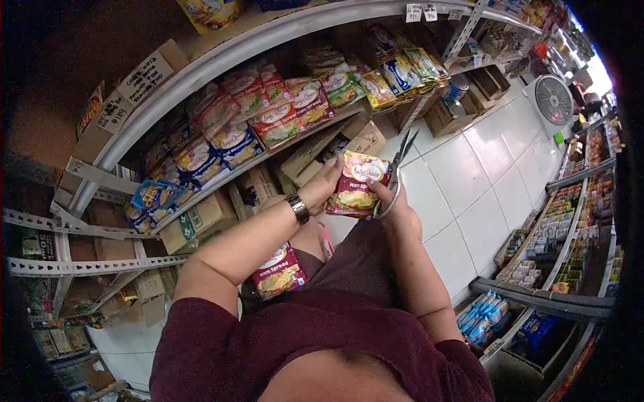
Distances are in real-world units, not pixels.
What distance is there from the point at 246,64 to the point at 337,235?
2.471ft

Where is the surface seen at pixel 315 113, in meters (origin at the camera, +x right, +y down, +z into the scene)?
(-0.002, -0.209, 0.483)

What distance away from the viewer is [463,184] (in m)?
0.961

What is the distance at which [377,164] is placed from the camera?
1.227 feet

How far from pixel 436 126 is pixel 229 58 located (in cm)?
106.8

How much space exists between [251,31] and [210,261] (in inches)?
13.65

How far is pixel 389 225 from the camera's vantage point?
0.379 metres

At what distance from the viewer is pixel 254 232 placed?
12.63 inches

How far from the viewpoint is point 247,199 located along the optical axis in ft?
2.469

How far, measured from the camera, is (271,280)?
1.283 ft

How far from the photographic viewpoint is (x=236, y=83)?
0.394m

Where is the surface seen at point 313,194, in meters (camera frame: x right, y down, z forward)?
(-0.004, -0.006, 0.352)

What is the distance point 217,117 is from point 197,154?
0.113 meters

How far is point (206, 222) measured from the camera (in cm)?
58.1

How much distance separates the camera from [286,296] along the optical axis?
14.78 inches

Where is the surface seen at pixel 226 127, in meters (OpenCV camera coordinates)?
(-0.213, -0.167, 0.438)

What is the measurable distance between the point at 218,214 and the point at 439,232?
3.364 ft
